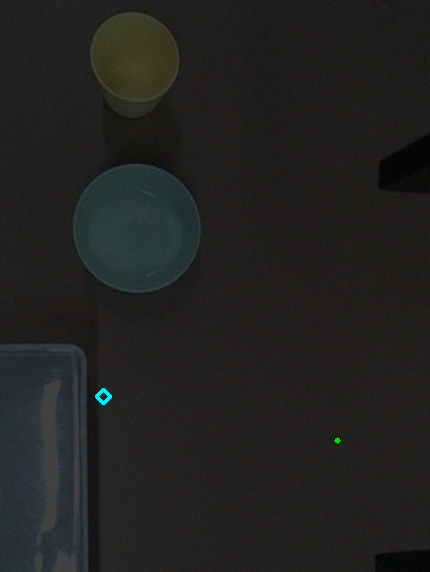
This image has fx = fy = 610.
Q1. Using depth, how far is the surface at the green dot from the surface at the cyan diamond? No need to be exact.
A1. around 25 centimeters

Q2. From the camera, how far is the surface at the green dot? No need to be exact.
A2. around 65 centimeters

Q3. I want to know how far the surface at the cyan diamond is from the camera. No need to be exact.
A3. around 60 centimeters

